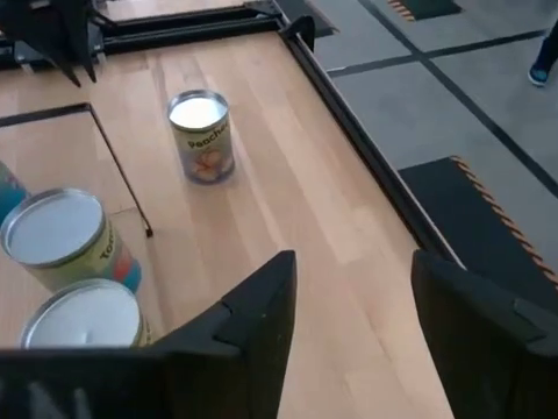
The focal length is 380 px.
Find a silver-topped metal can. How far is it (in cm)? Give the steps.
Location: (88, 318)
Edges: (34, 314), (141, 312)
Size in pixels = √((141 − 34)² + (314 − 312)²) = 107 px
Actual size ≈ 6.7 cm
Depth = focal length × actual size / size in pixels = 380 × 6.7 / 107 = 23.8 cm
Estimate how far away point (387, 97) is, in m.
2.001
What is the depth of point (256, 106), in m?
0.592
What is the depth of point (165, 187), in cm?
48.4
